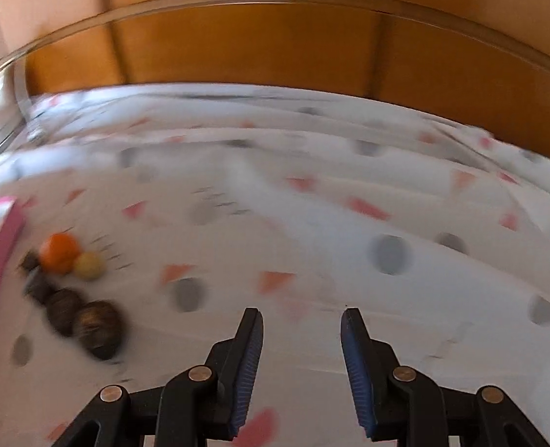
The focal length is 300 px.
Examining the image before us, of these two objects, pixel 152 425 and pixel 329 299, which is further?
pixel 329 299

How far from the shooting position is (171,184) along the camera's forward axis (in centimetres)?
30.9

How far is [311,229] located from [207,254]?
9.2 cm

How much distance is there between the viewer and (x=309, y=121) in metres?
0.344

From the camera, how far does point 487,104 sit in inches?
11.94

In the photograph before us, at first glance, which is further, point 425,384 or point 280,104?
point 280,104

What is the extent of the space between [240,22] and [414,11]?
8.38 inches

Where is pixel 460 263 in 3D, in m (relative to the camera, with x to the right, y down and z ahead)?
(0.135, 0.029, 0.188)

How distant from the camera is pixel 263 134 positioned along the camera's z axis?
0.303 metres

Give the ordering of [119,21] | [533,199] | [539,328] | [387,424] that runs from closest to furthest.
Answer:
1. [387,424]
2. [539,328]
3. [533,199]
4. [119,21]

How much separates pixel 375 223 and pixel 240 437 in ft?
0.618

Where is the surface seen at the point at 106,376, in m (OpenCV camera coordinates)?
(-0.137, 0.118, 0.187)

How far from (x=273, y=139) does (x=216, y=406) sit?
26.9 cm

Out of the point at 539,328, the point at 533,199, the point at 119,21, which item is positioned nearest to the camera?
the point at 539,328

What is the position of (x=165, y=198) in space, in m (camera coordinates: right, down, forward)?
(-0.115, -0.027, 0.299)

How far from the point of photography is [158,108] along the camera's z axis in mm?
385

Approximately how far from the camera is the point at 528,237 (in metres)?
0.235

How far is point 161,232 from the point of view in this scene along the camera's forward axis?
0.894 feet

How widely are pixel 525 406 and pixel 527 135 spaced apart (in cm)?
36.4

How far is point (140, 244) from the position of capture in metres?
0.265

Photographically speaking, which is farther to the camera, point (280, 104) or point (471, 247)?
point (280, 104)

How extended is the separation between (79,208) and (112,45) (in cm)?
27.9

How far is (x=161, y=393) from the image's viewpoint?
6.7 centimetres
